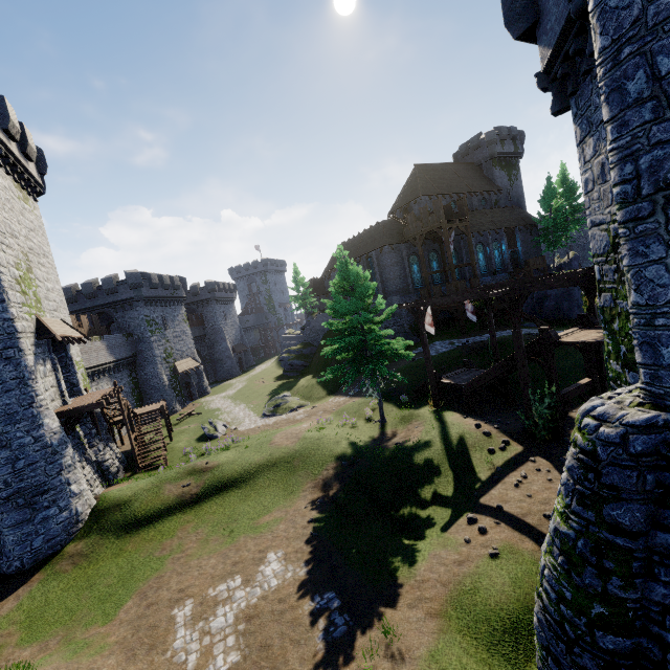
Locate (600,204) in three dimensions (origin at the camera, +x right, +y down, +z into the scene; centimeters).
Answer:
(750, -368, 947)

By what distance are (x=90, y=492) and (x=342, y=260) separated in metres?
18.0

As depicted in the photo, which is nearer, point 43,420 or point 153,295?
point 43,420

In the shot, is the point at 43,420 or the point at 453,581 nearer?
the point at 453,581

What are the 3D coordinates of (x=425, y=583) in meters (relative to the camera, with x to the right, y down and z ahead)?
(2.47, 6.78, 9.14)

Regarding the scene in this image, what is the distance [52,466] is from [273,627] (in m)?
12.7

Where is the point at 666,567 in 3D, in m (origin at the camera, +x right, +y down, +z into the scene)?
(4.70, 3.30, 4.75)

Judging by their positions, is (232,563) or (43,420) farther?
(43,420)

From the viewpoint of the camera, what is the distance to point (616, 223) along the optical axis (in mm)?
8812

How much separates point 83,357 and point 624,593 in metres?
34.5

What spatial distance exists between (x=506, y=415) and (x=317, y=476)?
37.4ft

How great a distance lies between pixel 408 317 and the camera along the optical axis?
3691cm

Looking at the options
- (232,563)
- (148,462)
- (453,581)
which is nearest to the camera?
(453,581)

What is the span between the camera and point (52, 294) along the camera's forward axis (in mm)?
21094

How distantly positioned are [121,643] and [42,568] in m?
7.24

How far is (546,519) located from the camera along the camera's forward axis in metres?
10.2

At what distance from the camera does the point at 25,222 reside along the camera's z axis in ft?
64.3

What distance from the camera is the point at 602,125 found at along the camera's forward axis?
8.60 meters

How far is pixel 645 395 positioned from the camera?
205 inches

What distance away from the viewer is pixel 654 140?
4.35 meters

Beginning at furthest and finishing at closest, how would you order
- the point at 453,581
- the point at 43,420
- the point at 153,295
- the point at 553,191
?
the point at 553,191
the point at 153,295
the point at 43,420
the point at 453,581

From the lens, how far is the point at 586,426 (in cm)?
547

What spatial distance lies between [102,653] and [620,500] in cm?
1321
